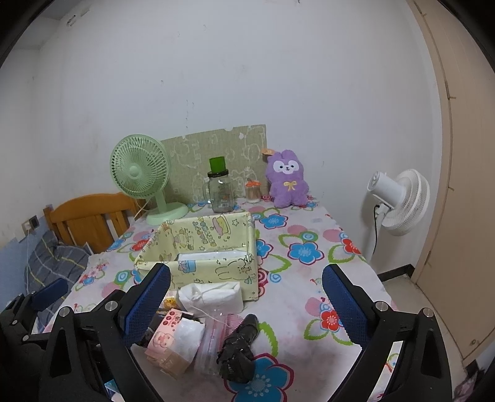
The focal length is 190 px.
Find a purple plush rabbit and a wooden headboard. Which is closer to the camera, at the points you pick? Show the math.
Purple plush rabbit: pixel (289, 189), depth ≈ 61.7 cm
Wooden headboard: pixel (85, 207), depth ≈ 76.0 cm
Depths: 61.7 < 76.0
Answer: purple plush rabbit
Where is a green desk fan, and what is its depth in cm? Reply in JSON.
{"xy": [139, 165], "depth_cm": 49.9}
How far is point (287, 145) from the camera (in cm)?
70.1
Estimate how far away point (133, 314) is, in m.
0.06
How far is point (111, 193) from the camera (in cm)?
76.2
